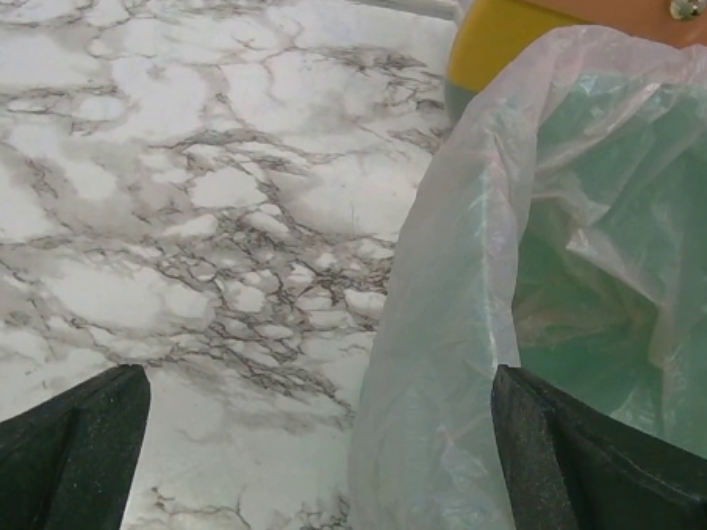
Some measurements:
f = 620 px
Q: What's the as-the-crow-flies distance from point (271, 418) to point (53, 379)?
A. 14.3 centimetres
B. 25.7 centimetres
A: A.
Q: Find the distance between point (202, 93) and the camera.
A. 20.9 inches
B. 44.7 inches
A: A.
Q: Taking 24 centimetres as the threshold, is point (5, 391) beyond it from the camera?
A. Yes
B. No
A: A.
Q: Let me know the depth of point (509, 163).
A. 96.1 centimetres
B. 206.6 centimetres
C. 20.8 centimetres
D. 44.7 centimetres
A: C.
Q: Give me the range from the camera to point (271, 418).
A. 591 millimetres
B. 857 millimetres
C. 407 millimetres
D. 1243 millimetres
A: C.
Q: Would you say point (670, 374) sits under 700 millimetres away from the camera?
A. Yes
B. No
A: A.
